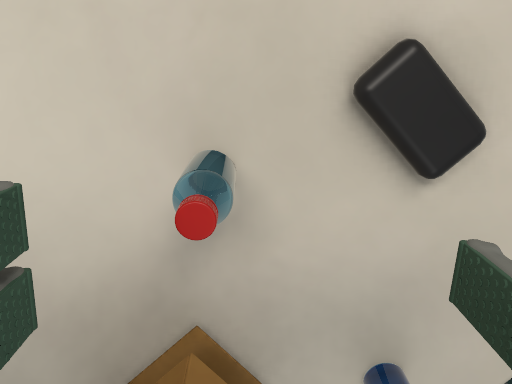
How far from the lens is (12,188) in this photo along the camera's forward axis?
15.7cm

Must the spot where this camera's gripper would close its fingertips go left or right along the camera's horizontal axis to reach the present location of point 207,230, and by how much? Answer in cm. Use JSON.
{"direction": "left", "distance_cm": 2.3}

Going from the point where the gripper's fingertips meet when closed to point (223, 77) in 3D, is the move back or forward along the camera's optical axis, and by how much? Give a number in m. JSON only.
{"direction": "forward", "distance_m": 0.161}

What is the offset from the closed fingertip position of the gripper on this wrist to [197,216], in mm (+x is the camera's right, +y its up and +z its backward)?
(-28, 14, -76)

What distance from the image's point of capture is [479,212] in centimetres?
36.9

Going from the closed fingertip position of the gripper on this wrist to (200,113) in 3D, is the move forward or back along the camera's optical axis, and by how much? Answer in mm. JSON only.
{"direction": "forward", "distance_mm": 169}

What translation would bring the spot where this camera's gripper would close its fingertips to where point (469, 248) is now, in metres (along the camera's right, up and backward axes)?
(0.083, 0.007, 0.009)

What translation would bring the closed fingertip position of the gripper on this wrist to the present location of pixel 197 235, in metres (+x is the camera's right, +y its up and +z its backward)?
(-0.029, 0.003, -0.079)

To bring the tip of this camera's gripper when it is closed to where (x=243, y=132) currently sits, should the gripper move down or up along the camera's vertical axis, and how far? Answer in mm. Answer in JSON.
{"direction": "up", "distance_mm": 74}

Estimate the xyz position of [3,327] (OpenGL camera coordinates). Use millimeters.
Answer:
(-87, -47, -153)

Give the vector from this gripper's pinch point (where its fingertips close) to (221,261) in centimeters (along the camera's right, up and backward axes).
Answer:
(-2.5, -3.1, -20.4)

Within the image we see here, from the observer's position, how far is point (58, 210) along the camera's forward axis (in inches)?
14.26

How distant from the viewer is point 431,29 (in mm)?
328

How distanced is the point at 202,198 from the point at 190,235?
2.2 cm

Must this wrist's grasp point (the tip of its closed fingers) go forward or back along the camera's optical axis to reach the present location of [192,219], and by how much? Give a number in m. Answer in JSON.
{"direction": "forward", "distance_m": 0.076}

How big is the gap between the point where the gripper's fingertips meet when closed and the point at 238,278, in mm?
214

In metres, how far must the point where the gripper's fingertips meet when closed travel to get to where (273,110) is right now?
0.19

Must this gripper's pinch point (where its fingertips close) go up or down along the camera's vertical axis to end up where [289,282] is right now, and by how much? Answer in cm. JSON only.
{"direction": "down", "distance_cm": 5.0}

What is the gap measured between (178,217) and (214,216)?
0.02 m

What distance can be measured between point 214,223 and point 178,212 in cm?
2.1
